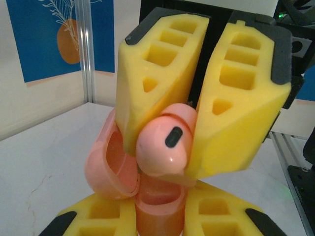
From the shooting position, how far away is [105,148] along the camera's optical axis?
6.7 cm

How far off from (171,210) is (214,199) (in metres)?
0.016

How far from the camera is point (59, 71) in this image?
27.38 inches

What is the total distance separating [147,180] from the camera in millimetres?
73

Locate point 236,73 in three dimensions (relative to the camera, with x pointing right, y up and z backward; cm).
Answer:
(2.5, 1.4, -6.1)

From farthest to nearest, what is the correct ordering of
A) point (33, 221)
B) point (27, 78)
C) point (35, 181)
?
point (27, 78) > point (35, 181) > point (33, 221)

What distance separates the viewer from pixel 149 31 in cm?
7.4

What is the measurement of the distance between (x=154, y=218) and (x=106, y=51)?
79.7cm

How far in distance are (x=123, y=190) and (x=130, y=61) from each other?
0.043 meters

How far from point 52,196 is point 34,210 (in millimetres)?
36

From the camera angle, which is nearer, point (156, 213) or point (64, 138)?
point (156, 213)

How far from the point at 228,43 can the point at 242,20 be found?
0.075 feet

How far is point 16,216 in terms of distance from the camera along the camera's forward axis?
0.313m

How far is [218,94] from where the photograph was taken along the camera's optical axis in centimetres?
5.2

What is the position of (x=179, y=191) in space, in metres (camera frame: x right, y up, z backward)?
(0.008, -0.028, -0.073)

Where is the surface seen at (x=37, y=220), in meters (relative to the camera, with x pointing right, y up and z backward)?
(-0.194, -0.166, -0.309)

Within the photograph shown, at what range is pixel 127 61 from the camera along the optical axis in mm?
61

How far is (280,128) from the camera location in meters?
0.653

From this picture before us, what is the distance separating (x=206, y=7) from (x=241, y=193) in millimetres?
388

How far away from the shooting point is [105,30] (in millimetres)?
747

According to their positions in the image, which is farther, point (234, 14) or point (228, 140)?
point (234, 14)

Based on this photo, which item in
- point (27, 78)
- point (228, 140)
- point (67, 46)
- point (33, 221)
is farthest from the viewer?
point (67, 46)

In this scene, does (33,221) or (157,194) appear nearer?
(157,194)
